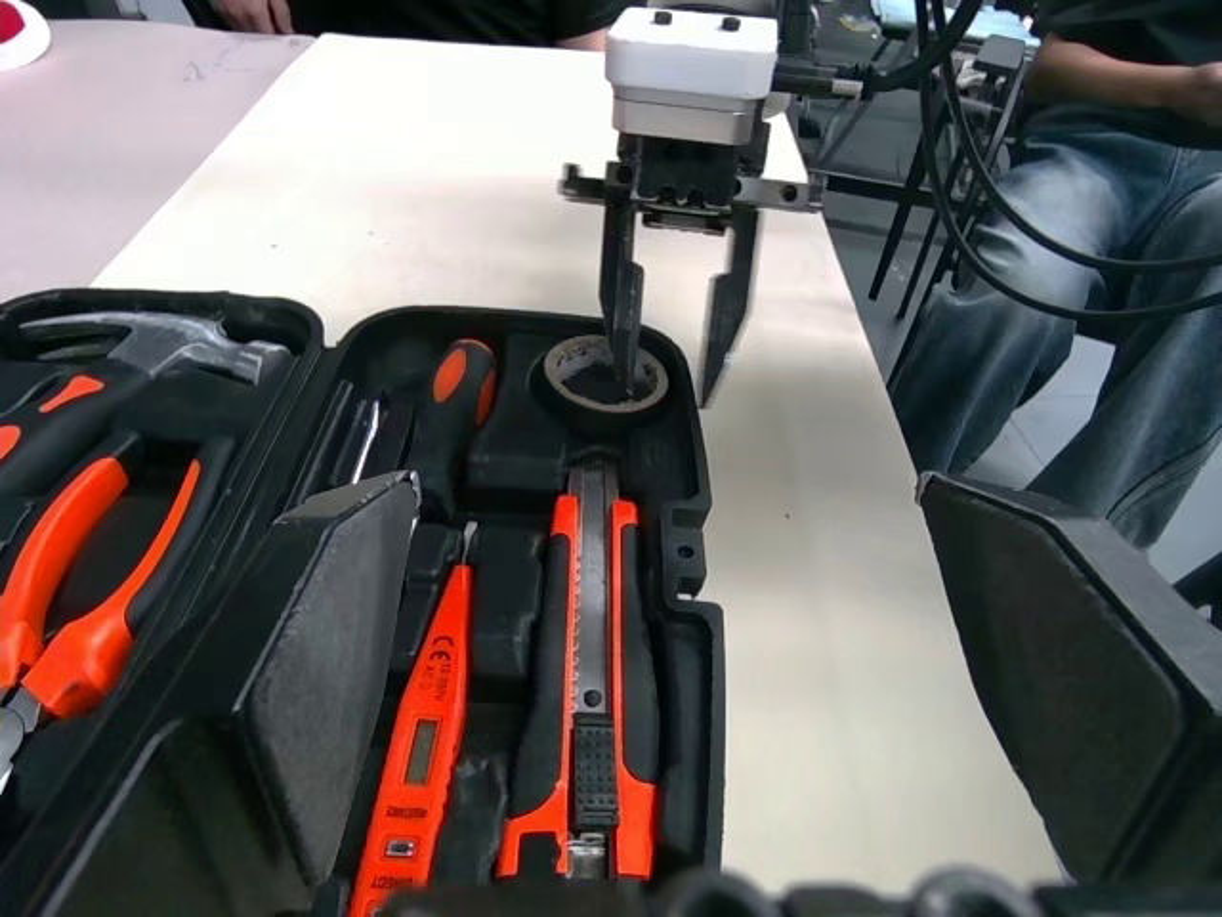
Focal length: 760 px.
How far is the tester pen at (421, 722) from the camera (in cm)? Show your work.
Physical size ≈ 1.7 cm
Edges: (398, 716), (461, 732)
Size in pixels = √((461 − 398)² + (732 − 716)²) = 65 px
Distance = focal length × physical size / size in pixels = 760 × 1.7 / 65 = 19.9 cm
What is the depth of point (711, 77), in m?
0.200
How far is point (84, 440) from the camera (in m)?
0.250
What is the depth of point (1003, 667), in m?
0.081
